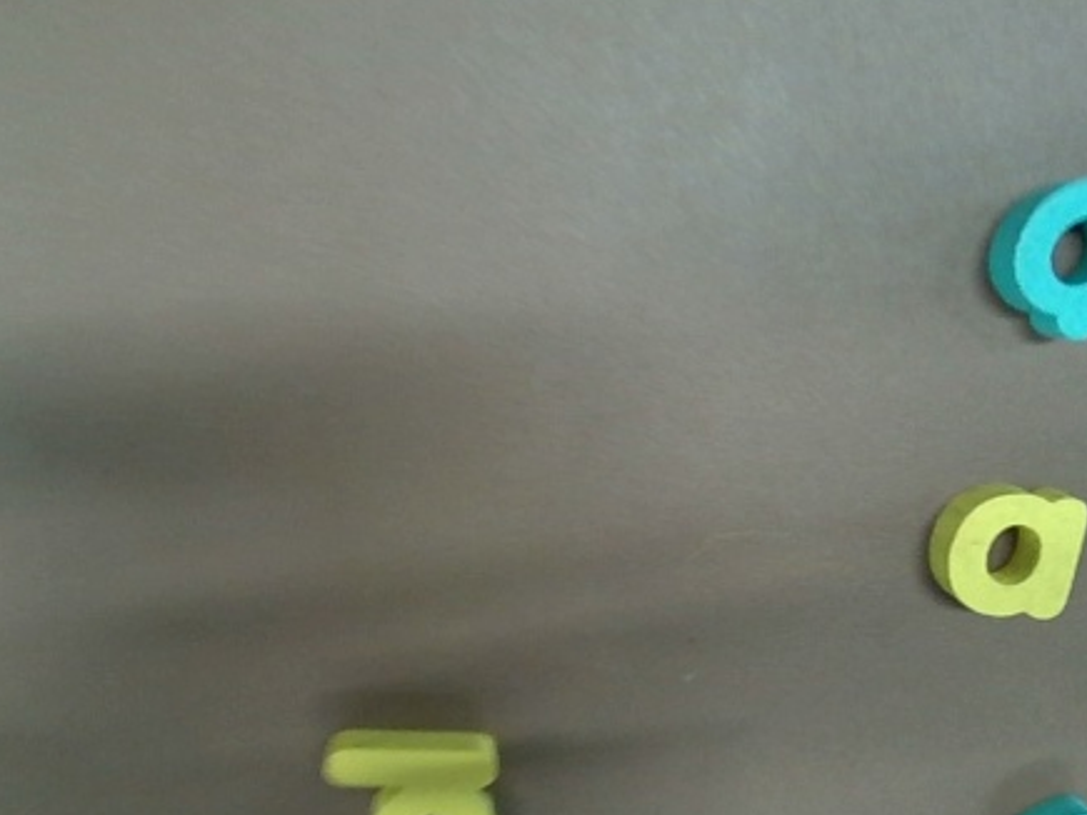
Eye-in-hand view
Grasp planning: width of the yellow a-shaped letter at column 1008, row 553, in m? Probably around 0.028 m.
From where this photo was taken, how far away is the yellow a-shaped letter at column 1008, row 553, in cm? That's 18.8 cm.
